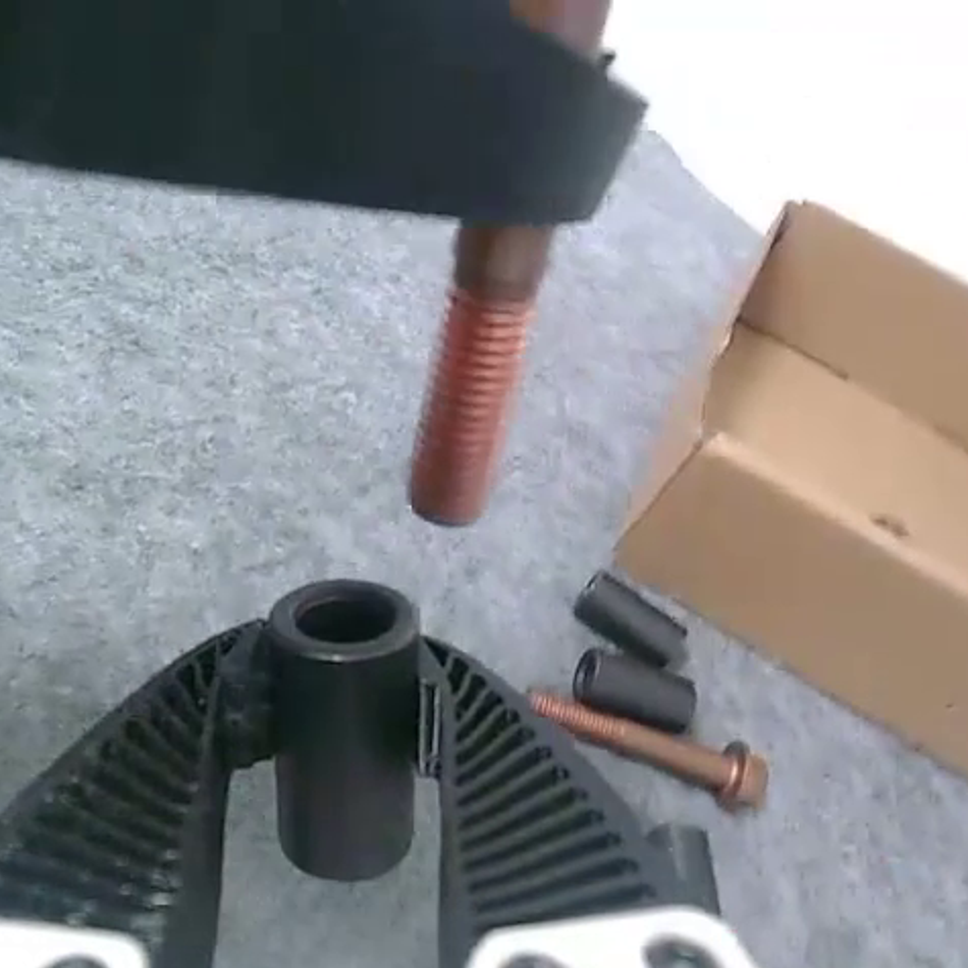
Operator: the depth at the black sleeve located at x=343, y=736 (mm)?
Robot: roughly 117mm
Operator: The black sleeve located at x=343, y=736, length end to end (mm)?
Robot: roughly 42mm
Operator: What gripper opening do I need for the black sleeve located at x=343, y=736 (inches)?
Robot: roughly 0.8in
